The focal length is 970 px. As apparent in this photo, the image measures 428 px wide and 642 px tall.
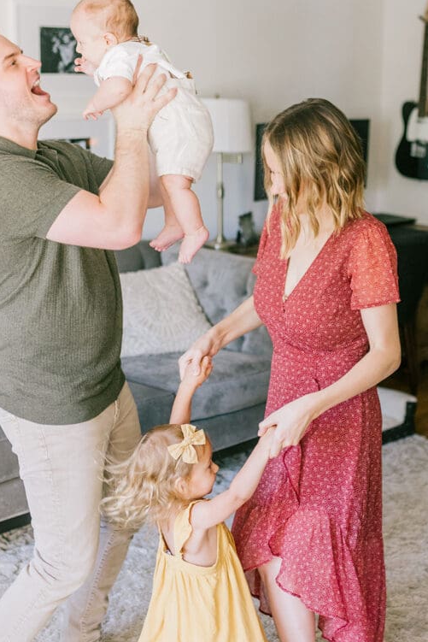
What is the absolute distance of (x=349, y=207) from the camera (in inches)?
80.0

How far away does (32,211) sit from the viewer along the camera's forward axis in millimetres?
1748

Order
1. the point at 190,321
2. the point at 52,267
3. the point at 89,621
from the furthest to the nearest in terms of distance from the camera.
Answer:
1. the point at 190,321
2. the point at 89,621
3. the point at 52,267

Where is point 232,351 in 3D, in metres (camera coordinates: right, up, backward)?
(0.07, -0.12, -3.86)

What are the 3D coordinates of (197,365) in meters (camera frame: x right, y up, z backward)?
(-0.04, -0.10, -2.14)

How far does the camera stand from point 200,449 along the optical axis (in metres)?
2.00

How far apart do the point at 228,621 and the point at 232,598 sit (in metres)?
0.05

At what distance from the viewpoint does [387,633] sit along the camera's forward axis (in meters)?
2.61

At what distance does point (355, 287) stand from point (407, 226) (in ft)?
11.1

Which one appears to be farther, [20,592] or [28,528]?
[28,528]

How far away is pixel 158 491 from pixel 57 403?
0.91ft

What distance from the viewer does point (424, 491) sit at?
3554mm

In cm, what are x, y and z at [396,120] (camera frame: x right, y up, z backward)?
(102, 112, -546)

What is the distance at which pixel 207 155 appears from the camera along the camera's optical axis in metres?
2.06

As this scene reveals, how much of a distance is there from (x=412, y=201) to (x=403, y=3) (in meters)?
1.06

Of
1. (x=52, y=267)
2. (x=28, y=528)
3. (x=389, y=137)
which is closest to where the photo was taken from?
(x=52, y=267)

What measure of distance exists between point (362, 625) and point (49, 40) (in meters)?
2.70

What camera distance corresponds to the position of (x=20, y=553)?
3.05 metres

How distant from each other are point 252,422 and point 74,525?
1.66 m

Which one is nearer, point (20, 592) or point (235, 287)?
point (20, 592)

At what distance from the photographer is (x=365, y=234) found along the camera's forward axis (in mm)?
2035

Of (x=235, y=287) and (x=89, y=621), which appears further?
(x=235, y=287)

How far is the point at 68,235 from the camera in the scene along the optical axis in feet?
5.71
